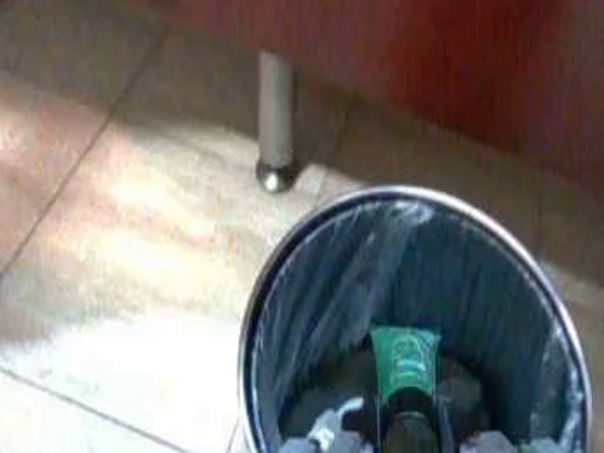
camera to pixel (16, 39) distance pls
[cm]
89.5 cm

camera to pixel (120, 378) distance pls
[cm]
64.8 cm

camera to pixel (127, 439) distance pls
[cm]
61.4 cm

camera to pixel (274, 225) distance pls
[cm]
76.1 cm

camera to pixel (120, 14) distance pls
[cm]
93.9 cm

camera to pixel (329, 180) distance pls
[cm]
80.2 cm

